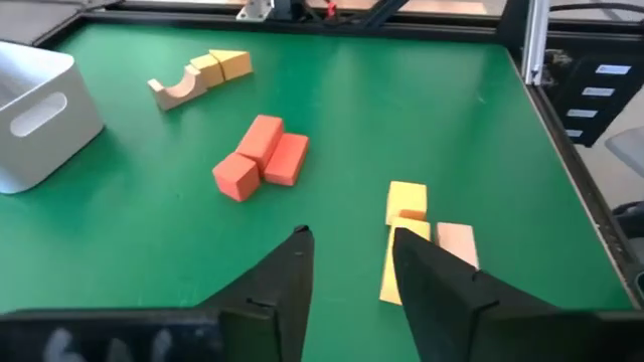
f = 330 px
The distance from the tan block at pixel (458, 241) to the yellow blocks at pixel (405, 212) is 0.048 metres.
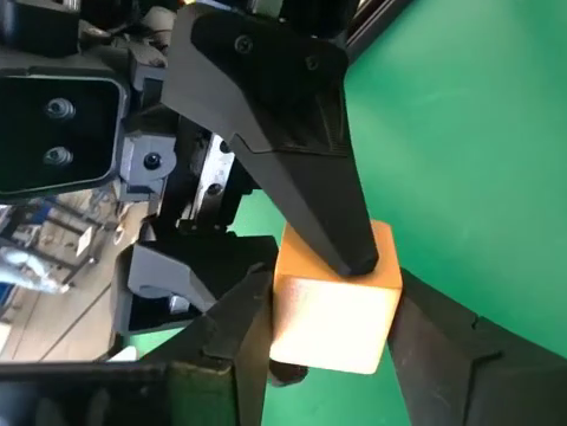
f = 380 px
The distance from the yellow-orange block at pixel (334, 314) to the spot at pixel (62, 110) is 0.110 metres.
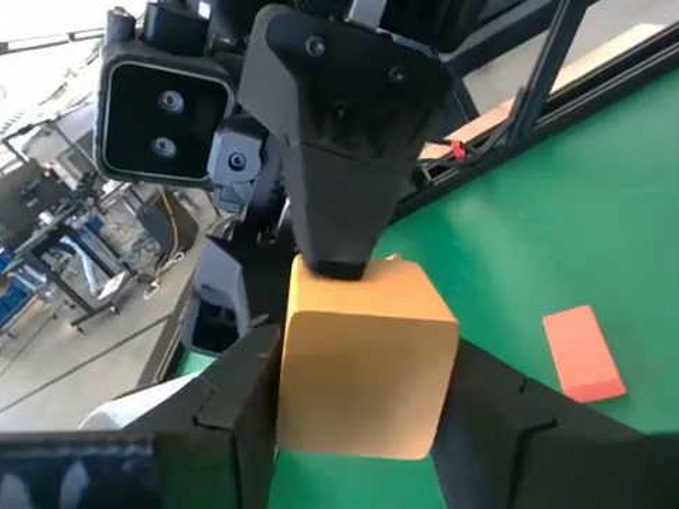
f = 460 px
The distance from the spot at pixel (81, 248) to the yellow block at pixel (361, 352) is 4.566 metres.
